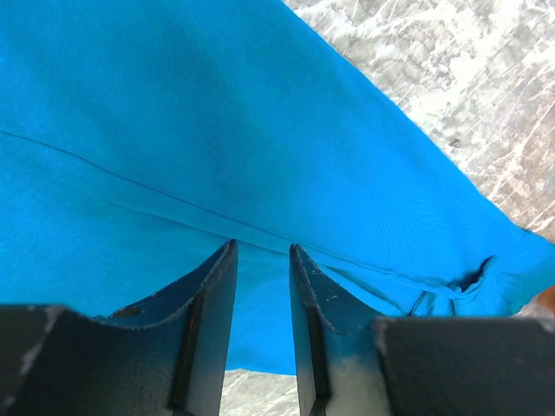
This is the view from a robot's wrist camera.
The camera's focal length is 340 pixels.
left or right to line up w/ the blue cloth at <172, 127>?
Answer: Easy: left.
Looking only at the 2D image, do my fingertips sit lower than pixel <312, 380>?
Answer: No.
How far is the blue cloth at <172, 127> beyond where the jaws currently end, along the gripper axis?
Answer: It's 4.7 centimeters.
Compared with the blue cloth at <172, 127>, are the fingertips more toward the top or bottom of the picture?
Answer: The fingertips are closer to the bottom edge than the blue cloth at <172, 127>.
